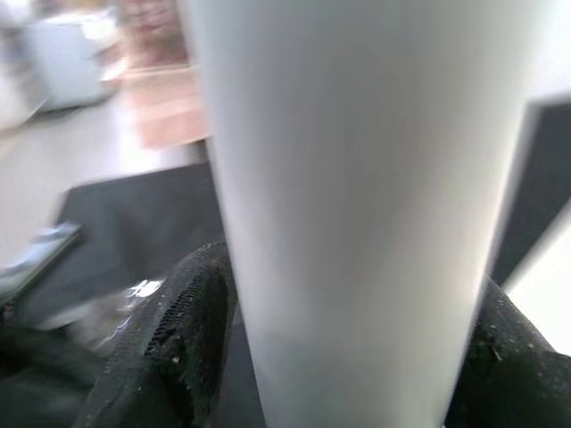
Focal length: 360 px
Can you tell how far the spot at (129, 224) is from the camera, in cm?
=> 38.8 cm.
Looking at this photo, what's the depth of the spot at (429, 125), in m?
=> 0.045 m.
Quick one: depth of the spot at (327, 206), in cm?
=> 5.0 cm.
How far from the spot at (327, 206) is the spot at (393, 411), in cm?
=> 3.8 cm.
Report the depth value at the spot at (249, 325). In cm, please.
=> 6.7 cm.
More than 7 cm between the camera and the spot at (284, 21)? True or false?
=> False.
